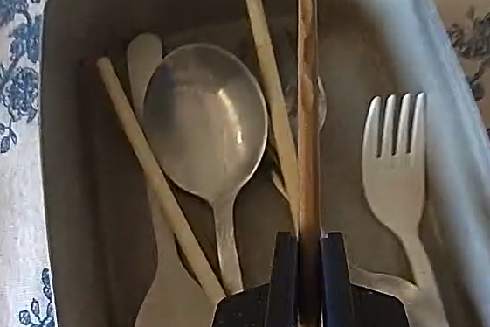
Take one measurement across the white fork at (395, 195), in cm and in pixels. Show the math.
Physical size ≈ 2.2 cm
Edge pixels: (366, 197), (425, 194)
Size in pixels = √((425 - 366)² + (197 - 194)²) = 59 px
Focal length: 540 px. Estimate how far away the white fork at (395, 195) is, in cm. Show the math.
Distance from the camera = focal length · physical size / size in pixels = 540 · 2.2 / 59 = 20.1 cm
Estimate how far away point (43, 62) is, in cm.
14.2
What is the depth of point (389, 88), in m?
0.209
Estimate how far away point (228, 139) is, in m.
0.177
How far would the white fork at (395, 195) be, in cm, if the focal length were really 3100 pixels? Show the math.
Distance from the camera = focal length · physical size / size in pixels = 3100 · 2.2 / 59 = 115.6 cm
